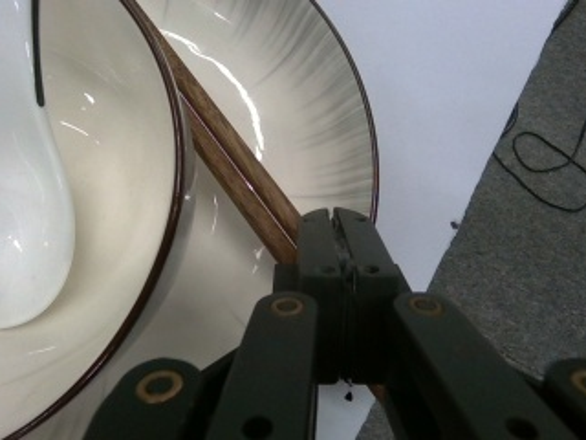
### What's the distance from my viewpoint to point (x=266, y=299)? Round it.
roughly 0.07 metres

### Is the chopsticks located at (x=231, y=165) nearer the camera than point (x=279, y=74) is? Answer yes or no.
yes

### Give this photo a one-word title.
Tableware

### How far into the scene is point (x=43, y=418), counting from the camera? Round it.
roughly 0.07 metres

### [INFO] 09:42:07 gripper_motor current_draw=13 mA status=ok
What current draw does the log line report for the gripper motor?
13 mA

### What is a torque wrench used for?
A torque wrench is used to tighten bolts or nuts to a specific torque.

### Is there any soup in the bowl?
No, the bowl has no soup in it.

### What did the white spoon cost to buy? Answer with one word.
Unknown

